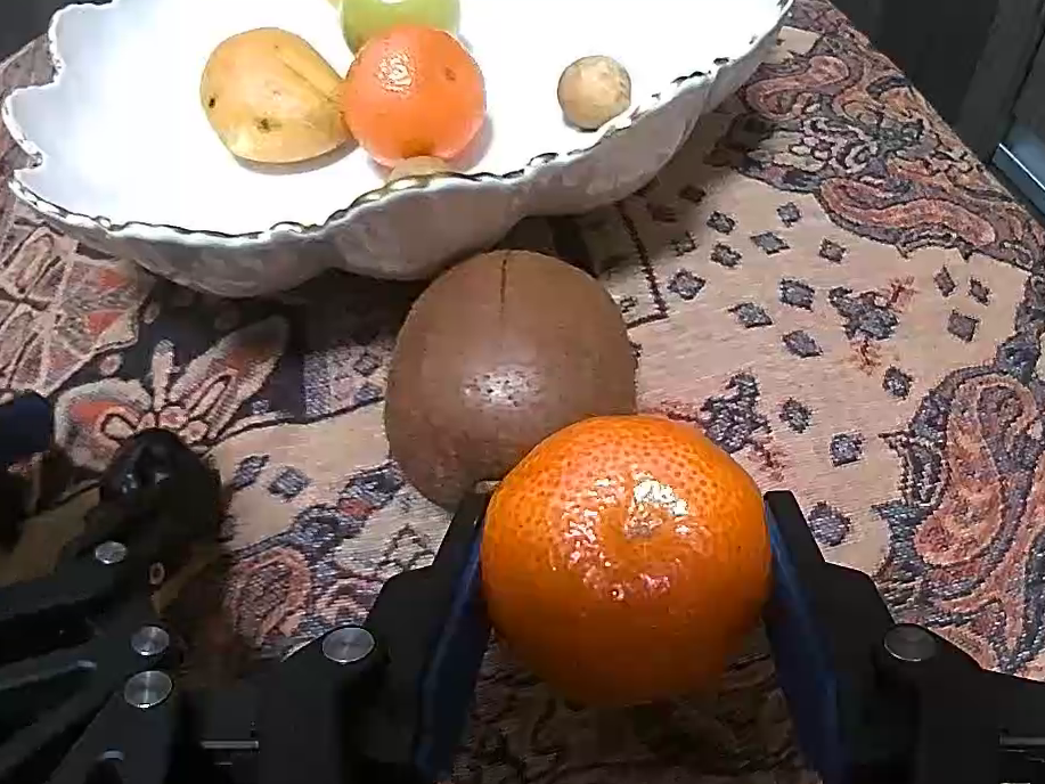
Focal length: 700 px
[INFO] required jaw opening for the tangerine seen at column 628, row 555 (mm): 42
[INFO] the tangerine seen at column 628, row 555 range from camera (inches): 4
